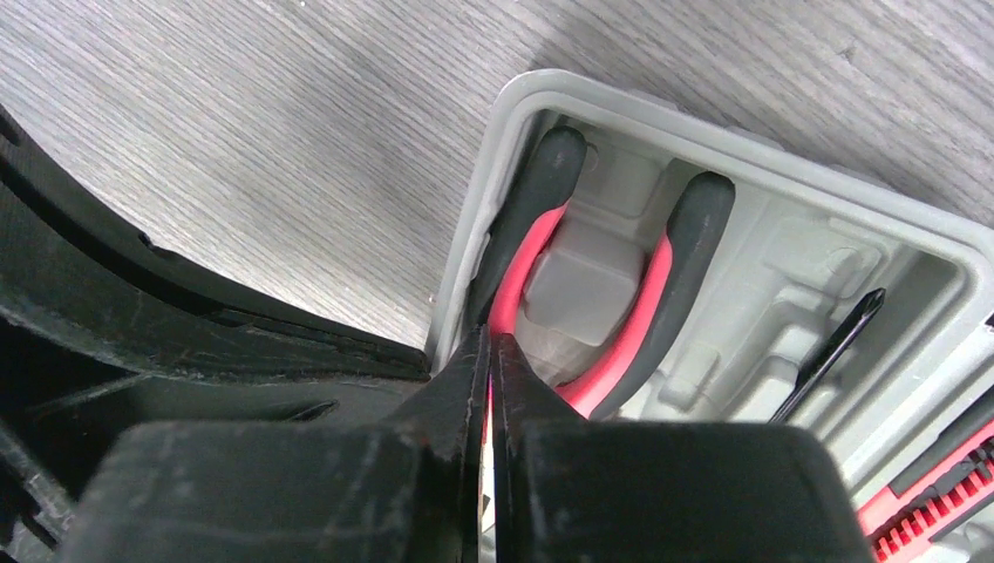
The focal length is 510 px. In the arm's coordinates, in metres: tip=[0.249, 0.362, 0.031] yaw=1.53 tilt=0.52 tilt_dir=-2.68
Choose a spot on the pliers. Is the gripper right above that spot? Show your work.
Pliers: pixel (598, 392)
Spot straight below the gripper: (507, 308)
Gap right in the picture ~ 0.033 m
Gap up in the picture ~ -0.011 m
Picture right, in the arm's axes = (cos(yaw), sin(yaw)) = (cos(1.53), sin(1.53)) = (0.041, 0.999)
Picture up, in the arm's axes = (-sin(yaw), cos(yaw)) = (-0.999, 0.041)
Move = gap right * picture right + gap up * picture up = 0.033 * (0.041, 0.999) + (-0.011) * (-0.999, 0.041) = (0.012, 0.033) m
Goal = tip + move = (0.249, 0.362) + (0.012, 0.033) = (0.261, 0.395) m
Length of the move = sqrt(0.012**2 + 0.033**2) = 0.035 m
Lined up (within 0.02 m)? 0.035 >= 0.02, so no
